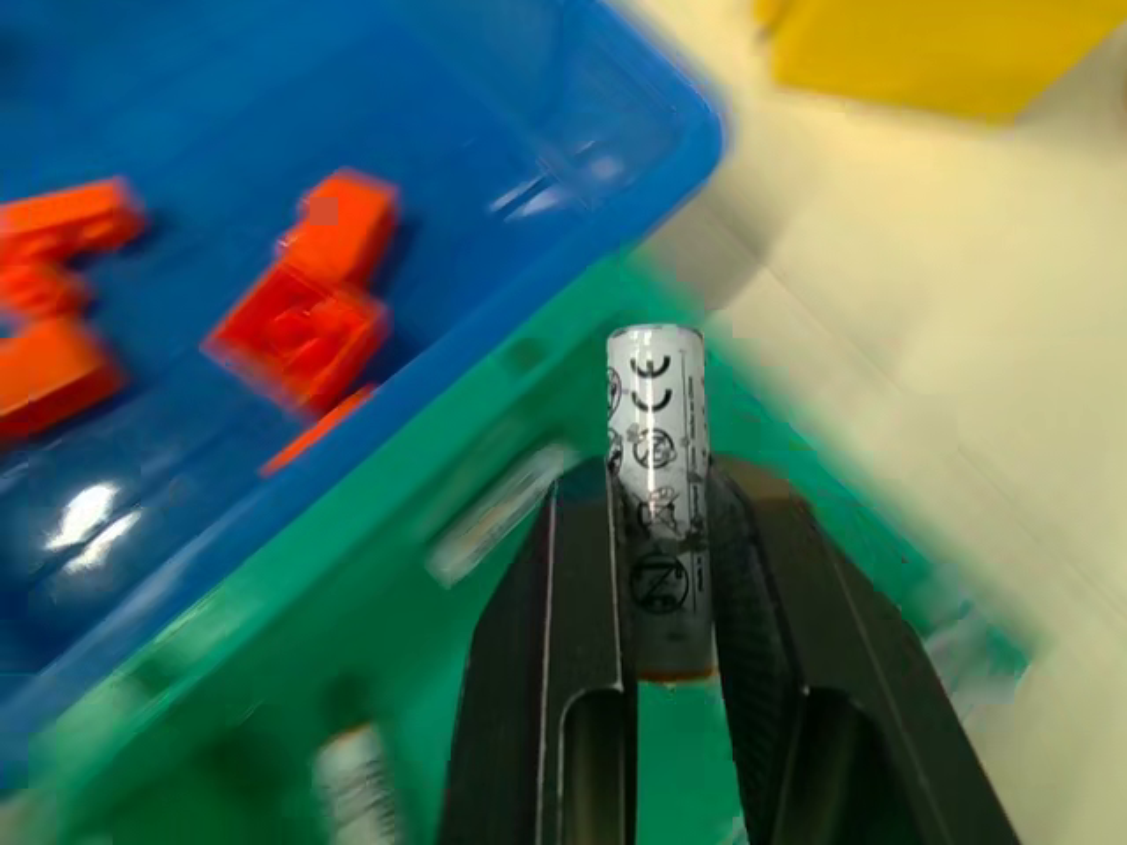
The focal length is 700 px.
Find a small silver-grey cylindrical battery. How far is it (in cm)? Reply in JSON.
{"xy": [659, 453], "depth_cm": 9.2}
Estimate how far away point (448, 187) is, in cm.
22.5
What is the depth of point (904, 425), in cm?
23.5
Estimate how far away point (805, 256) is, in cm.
24.6
